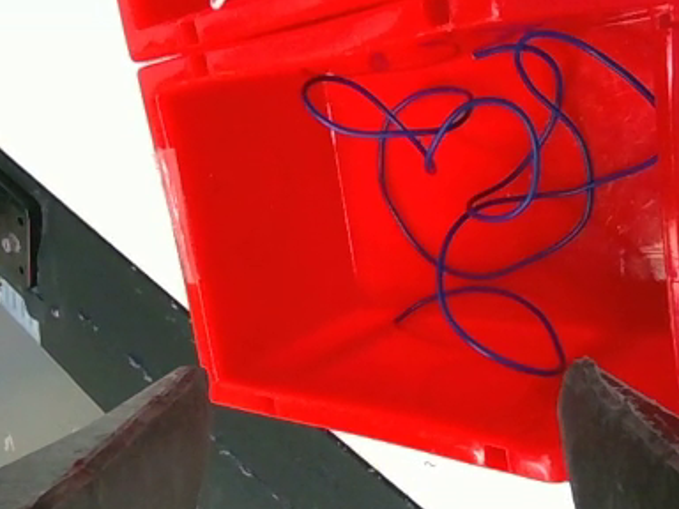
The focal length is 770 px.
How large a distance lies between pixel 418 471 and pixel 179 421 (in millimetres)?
222

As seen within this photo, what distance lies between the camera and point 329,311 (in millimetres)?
307

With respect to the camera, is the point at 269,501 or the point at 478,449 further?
the point at 269,501

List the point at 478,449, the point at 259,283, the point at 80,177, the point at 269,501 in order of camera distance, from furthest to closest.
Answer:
the point at 80,177, the point at 269,501, the point at 259,283, the point at 478,449

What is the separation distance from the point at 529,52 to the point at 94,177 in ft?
0.954

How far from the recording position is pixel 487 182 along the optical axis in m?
0.266

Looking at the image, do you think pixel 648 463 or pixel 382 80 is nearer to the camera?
pixel 648 463

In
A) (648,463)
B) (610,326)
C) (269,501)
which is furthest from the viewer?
(269,501)

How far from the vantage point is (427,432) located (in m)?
0.210

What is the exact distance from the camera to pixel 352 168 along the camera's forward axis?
0.306 meters

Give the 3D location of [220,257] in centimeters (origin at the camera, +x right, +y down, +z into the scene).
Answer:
(-4.1, 0.1, 26.9)

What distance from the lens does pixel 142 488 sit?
0.359 ft

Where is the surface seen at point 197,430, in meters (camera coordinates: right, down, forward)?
(-0.026, 0.033, 0.142)

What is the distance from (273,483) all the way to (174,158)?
0.729 ft

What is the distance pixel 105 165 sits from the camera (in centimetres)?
43.9

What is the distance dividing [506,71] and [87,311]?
0.348 meters

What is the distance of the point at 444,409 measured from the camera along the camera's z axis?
0.217 meters

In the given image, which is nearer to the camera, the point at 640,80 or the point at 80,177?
the point at 640,80

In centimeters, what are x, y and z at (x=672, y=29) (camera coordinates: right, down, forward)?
(7.6, -5.1, 17.1)

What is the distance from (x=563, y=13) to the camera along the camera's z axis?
165mm

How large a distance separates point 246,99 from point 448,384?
0.402 ft

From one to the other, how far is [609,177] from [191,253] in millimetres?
138

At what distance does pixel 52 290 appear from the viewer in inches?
20.83
